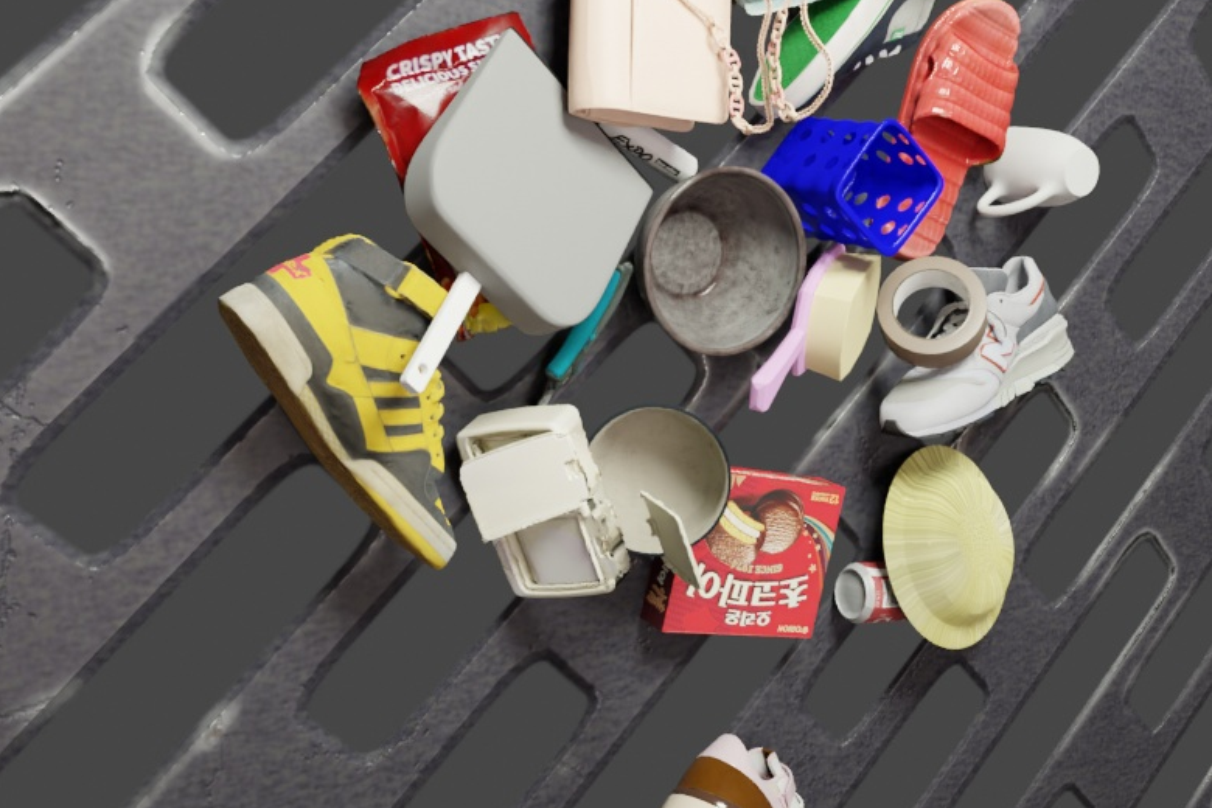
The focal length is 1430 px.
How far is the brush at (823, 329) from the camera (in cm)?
111.8
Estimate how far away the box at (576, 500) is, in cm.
100.5
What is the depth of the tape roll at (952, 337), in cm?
122.4
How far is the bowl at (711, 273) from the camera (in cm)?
110.5
